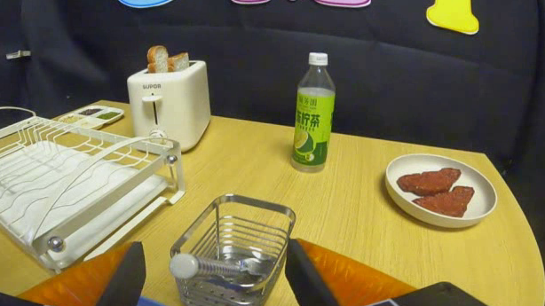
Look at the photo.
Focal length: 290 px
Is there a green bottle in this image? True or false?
true
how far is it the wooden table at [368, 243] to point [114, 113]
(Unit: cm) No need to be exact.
roughly 67 centimeters
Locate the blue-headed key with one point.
There isn't a blue-headed key in this view.
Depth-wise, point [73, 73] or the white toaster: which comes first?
Pretty sure it's the white toaster.
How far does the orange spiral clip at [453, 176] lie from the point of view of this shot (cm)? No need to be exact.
I can't tell, because I don't see any orange spiral clip.
